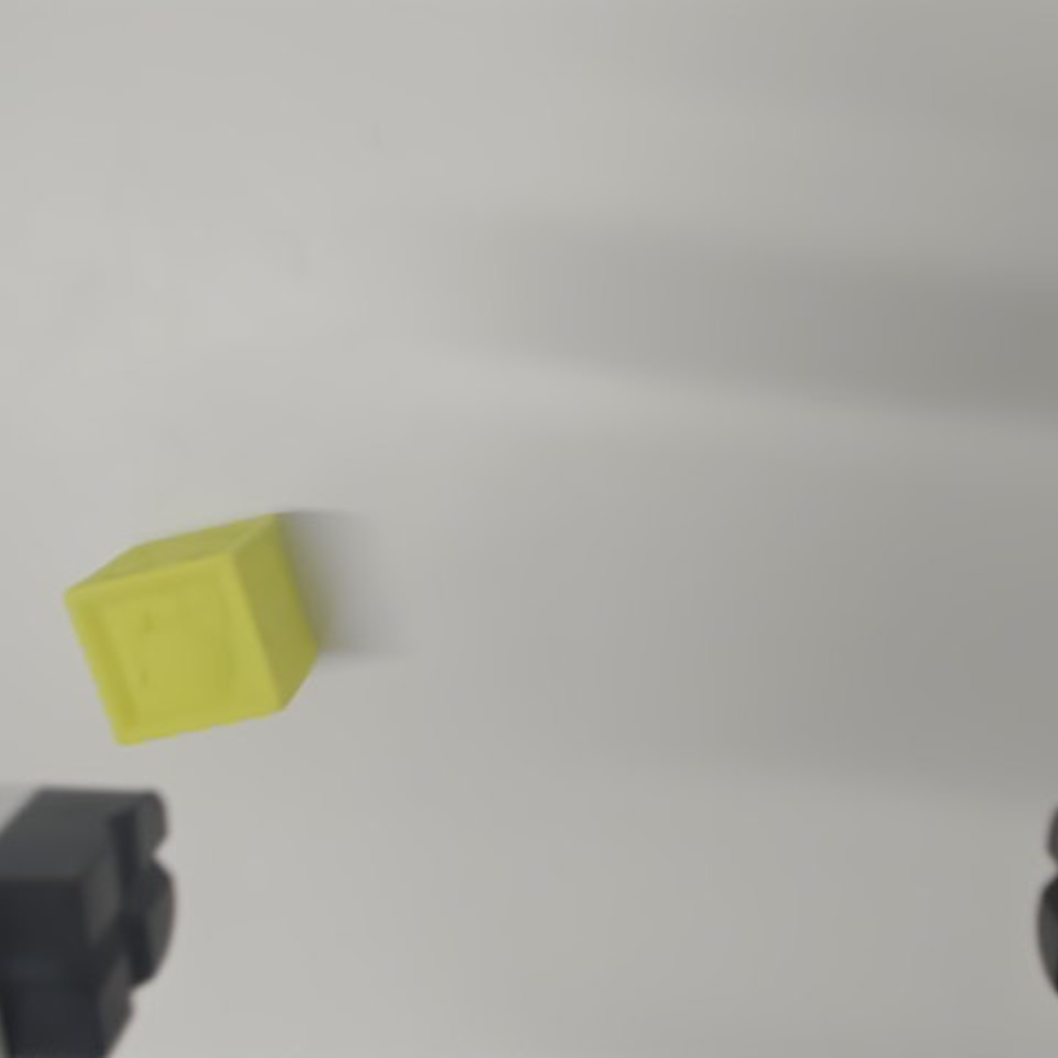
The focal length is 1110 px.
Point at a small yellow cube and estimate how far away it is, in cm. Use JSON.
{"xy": [190, 627], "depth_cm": 35.3}
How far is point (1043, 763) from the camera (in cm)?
42.5
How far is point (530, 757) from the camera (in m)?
0.420
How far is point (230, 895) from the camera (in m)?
0.431
